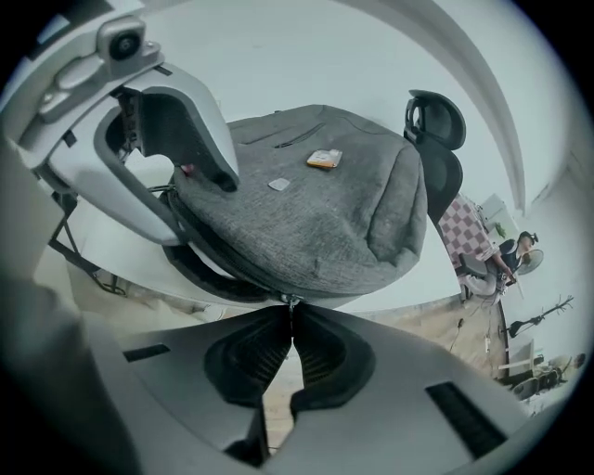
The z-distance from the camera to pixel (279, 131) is 0.232 metres.
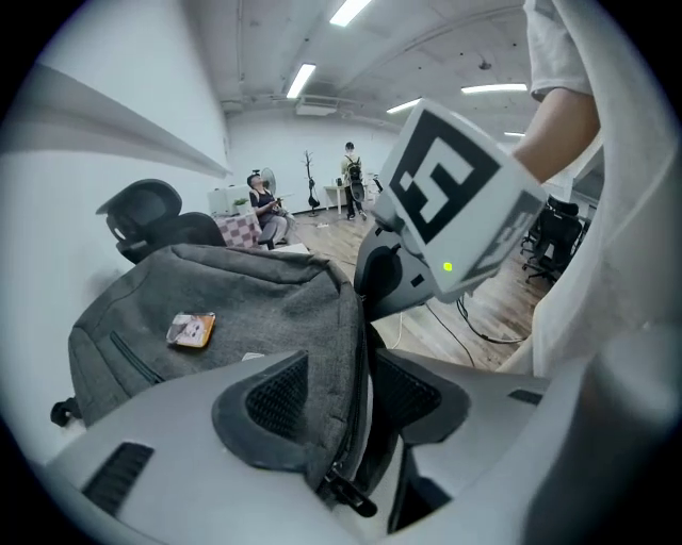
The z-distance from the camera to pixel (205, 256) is 0.214 metres.
